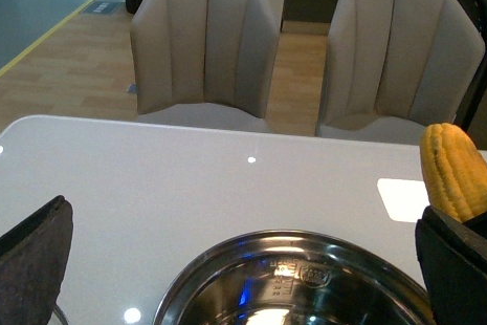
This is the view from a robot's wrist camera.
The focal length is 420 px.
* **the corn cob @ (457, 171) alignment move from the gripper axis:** 13.8 centimetres to the right, then 7.4 centimetres down
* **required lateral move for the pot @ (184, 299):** left
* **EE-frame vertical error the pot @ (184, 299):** 21.6 centimetres down
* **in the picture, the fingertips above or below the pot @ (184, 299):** above
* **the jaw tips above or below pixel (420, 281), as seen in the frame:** above
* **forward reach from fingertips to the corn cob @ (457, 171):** 11.8 centimetres
